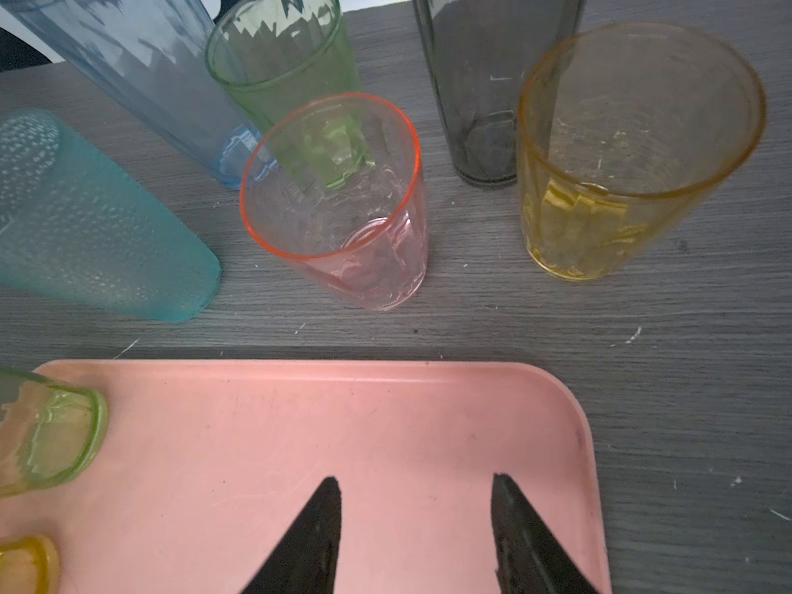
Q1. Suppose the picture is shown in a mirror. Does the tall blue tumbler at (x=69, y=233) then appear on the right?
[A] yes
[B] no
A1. [A]

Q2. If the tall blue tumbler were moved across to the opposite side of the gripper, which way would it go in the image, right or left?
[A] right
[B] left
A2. [A]

